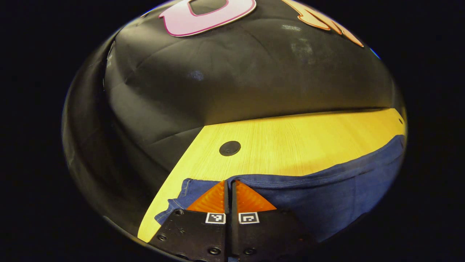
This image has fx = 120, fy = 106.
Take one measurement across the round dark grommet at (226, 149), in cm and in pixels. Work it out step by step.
Actual span ≈ 5.4 cm
Opposite edges: (220, 153), (239, 143)
Span in pixels = √((239 − 220)² + (153 − 143)²) = 21 px
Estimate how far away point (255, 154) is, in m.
0.237
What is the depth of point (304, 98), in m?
0.257
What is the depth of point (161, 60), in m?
0.235
